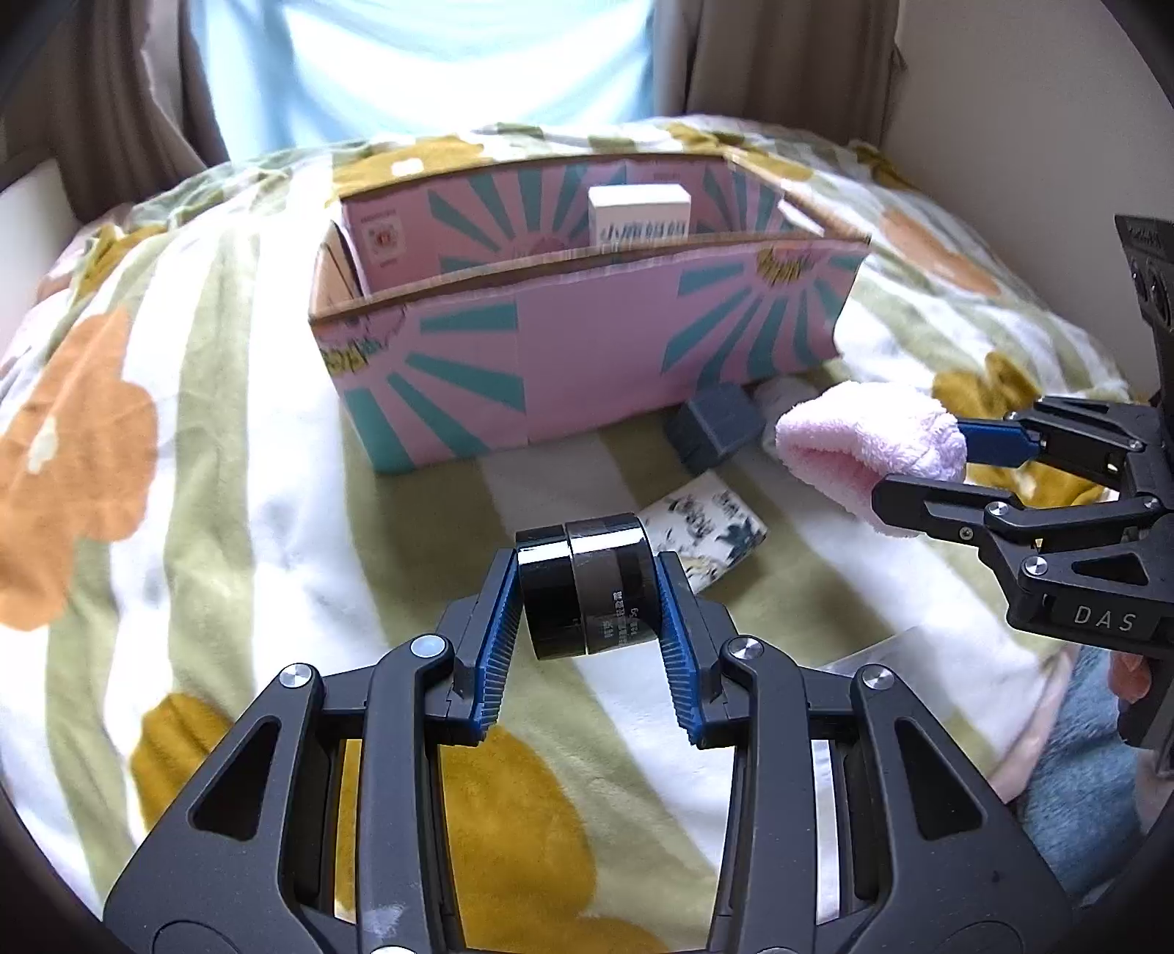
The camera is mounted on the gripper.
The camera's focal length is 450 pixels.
### Would you mind estimating how wide the black cylinder at <585, 574> is?
(A) 58 mm
(B) 32 mm
B

### Which of the pink cardboard box at <470, 326> and the black cylinder at <585, 574> is at the front, depth-wise?
(A) the pink cardboard box
(B) the black cylinder
B

### The white carton at <625, 213> — depth?
(A) 263 mm
(B) 156 mm
A

